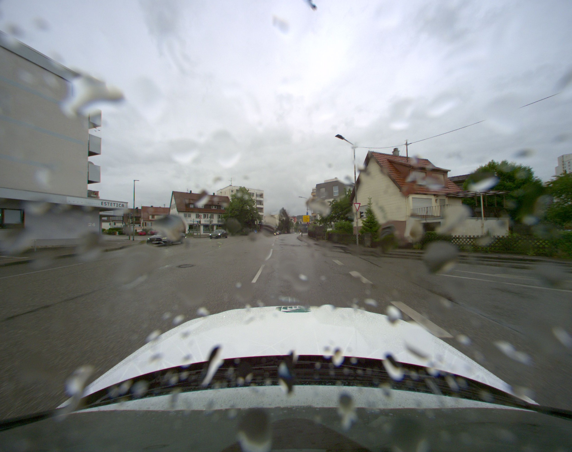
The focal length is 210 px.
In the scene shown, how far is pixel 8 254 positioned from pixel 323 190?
46112 mm

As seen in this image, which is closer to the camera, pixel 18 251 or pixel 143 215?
pixel 18 251

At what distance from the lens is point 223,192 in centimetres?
7694

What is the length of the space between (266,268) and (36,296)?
5.85 metres

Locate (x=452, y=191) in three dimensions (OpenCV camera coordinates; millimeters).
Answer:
(15090, -3007, 19923)

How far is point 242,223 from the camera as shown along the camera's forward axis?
60.6 meters

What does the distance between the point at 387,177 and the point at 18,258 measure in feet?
82.3

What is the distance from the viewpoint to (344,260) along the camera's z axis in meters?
9.93

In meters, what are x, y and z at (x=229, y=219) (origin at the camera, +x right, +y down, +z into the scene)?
(-13.98, -1.14, 49.33)

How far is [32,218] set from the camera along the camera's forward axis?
16.3 m

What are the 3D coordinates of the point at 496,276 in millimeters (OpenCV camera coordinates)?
(5987, 1487, 6207)

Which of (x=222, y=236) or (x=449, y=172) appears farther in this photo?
(x=222, y=236)

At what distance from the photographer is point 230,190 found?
72960 mm

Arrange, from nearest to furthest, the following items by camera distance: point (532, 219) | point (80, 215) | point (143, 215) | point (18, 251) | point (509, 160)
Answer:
point (18, 251), point (80, 215), point (532, 219), point (509, 160), point (143, 215)

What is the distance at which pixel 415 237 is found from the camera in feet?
46.7

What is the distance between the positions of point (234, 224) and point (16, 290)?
54.8 metres

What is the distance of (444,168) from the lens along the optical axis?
68.2 feet

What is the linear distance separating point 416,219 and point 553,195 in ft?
29.8

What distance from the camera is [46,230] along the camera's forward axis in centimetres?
1701

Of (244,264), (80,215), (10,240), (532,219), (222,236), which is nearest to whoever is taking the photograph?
(244,264)

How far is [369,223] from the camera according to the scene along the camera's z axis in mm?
17615

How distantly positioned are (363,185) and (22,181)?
28.6m

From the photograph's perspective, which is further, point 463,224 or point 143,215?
point 143,215
